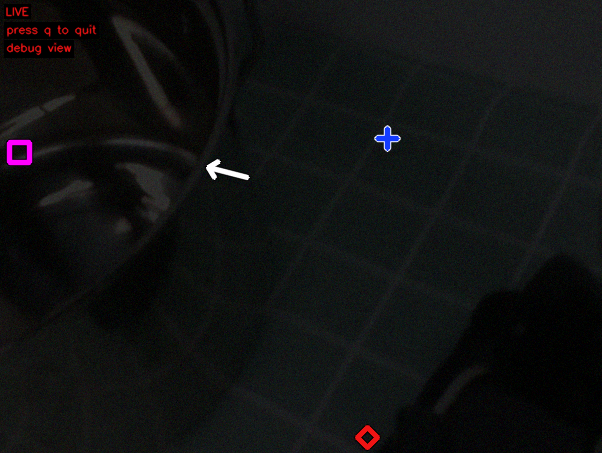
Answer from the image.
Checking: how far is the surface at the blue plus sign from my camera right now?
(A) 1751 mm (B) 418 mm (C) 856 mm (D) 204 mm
B

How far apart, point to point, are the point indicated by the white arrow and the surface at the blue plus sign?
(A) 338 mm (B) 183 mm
B

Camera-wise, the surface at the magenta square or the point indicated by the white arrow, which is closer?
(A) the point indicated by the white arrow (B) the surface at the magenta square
A

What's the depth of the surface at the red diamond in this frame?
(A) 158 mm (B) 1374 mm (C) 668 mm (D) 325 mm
D

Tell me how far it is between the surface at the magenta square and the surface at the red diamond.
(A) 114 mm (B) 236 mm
B

